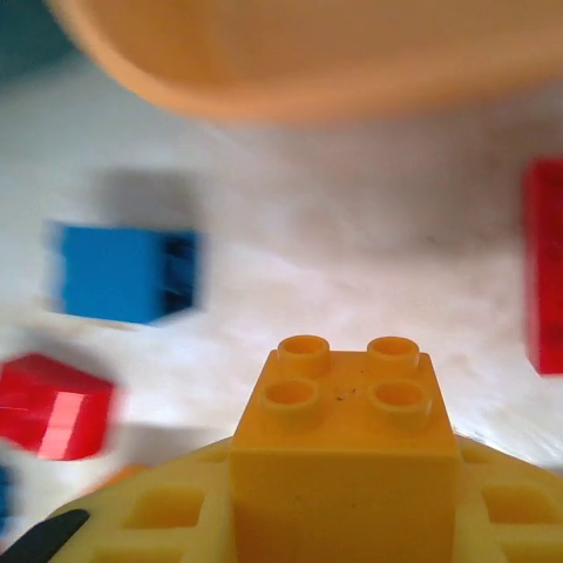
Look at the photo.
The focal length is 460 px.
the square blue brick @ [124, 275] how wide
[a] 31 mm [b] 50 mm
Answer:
a
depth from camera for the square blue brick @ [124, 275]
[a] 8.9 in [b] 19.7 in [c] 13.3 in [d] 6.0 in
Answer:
d
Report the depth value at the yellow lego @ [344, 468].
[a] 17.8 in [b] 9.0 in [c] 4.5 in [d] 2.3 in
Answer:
d
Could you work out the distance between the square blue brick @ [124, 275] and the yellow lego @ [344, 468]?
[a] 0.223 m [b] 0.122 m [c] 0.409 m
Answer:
b
